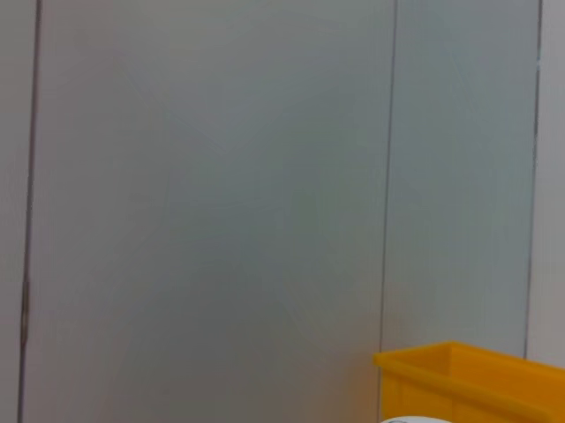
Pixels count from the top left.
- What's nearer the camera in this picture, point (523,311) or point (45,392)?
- point (45,392)
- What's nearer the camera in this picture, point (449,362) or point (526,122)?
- point (449,362)
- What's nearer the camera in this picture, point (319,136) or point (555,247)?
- point (319,136)
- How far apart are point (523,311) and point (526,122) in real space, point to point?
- about 317 mm
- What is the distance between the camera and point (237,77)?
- about 496 mm
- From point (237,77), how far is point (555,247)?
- about 665 mm
